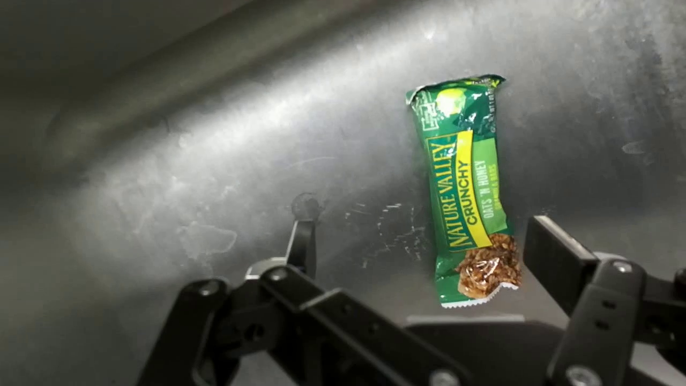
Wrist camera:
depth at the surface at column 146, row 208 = 9.4 inches.
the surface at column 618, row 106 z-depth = 8.8 inches.
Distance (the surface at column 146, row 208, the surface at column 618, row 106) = 11.2 inches.
